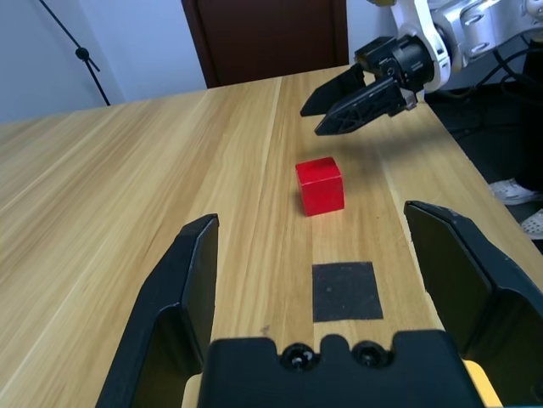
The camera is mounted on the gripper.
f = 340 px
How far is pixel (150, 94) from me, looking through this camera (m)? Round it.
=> Seen from the camera, pixel (150, 94) lies at a depth of 2.02m.
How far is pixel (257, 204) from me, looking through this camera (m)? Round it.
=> Seen from the camera, pixel (257, 204) lies at a depth of 0.36m.
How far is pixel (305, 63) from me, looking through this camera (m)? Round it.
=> Seen from the camera, pixel (305, 63) lies at a depth of 1.72m.
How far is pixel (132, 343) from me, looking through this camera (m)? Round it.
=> Seen from the camera, pixel (132, 343) lies at a depth of 0.07m.
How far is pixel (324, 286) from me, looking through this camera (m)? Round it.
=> Seen from the camera, pixel (324, 286) lies at a depth of 0.26m.
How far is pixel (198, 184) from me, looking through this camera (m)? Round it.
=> Seen from the camera, pixel (198, 184) lies at a depth of 0.41m.
